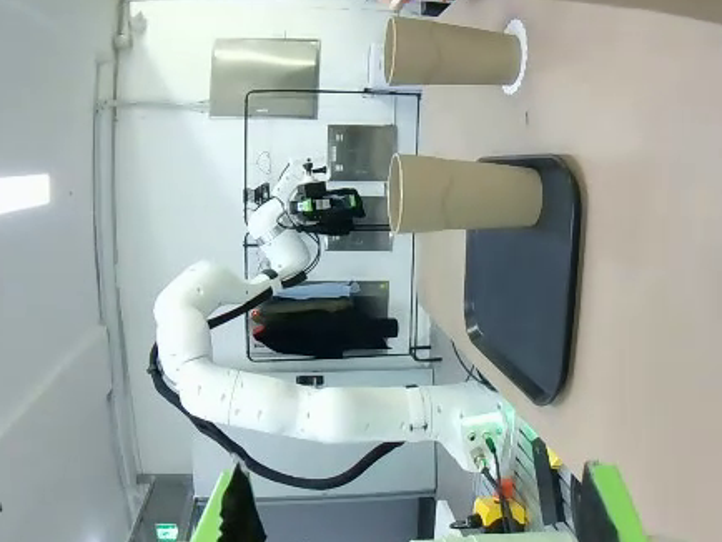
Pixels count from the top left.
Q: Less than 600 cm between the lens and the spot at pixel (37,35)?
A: Yes
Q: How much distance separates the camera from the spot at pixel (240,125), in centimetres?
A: 425.8 cm
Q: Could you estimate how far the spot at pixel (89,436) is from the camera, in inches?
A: 144.5 in
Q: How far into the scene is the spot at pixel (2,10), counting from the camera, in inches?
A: 89.6 in
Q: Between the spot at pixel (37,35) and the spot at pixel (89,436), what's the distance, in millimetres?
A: 2541 mm
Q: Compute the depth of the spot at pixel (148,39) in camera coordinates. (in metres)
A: 4.052 m
